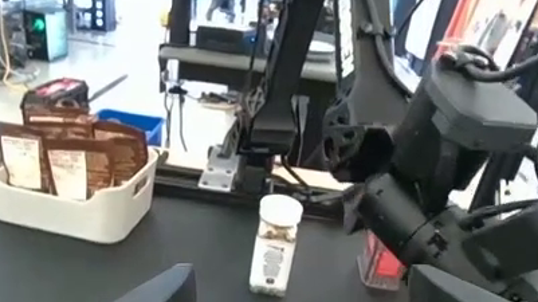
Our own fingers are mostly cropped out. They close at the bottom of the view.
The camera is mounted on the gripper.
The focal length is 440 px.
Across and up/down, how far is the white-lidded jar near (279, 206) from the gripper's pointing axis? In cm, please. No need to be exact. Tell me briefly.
It's 1 cm right and 9 cm down.
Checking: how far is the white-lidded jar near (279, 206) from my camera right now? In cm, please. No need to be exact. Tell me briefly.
Maybe 47 cm.
